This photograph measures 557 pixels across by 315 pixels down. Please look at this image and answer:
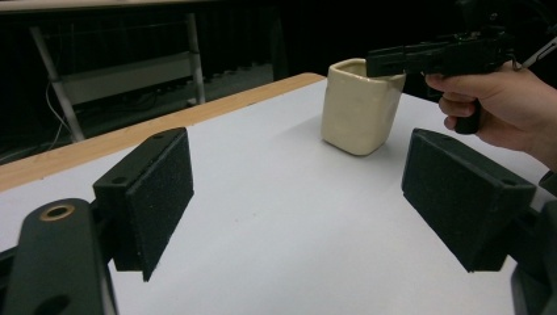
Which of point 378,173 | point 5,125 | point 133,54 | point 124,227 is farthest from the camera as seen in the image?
point 133,54

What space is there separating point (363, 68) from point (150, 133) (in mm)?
340

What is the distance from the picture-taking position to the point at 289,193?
0.326m

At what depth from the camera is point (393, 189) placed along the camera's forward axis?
33.4cm

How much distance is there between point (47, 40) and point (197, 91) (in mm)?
807

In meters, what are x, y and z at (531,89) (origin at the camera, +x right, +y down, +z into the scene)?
(0.240, -0.065, 0.268)

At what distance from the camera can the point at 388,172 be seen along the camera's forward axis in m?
0.361

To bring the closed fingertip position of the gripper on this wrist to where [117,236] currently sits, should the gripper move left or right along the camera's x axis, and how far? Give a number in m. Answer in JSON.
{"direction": "left", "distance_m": 0.046}

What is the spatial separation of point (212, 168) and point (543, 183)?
1.306 feet

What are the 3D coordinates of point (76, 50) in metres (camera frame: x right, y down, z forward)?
(-1.160, -0.618, 1.625)

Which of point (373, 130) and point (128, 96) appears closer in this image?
point (373, 130)

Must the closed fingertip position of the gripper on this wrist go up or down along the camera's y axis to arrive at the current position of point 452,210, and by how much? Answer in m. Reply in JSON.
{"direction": "down", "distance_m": 0.021}

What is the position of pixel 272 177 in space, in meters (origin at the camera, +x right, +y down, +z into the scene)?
(-0.007, 0.024, 0.349)

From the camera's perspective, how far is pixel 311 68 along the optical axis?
4.623 feet

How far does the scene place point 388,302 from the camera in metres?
0.221

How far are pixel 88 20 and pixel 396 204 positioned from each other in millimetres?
1068

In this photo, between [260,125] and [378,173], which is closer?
[378,173]

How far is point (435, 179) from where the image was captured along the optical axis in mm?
94

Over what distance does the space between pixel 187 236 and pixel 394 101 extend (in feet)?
0.945

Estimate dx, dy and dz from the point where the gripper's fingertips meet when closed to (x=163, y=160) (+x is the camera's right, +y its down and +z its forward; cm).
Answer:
(-3.9, 0.6, -2.3)

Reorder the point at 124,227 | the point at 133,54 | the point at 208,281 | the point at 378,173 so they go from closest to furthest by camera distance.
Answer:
the point at 124,227
the point at 208,281
the point at 378,173
the point at 133,54

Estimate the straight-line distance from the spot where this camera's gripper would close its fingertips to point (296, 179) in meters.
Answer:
0.242

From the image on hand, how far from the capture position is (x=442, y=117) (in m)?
0.490

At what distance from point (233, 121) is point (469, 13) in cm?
33.6

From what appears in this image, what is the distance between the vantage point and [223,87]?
227.7 centimetres

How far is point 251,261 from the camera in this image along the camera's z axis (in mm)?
249

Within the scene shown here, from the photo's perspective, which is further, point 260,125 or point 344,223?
point 260,125
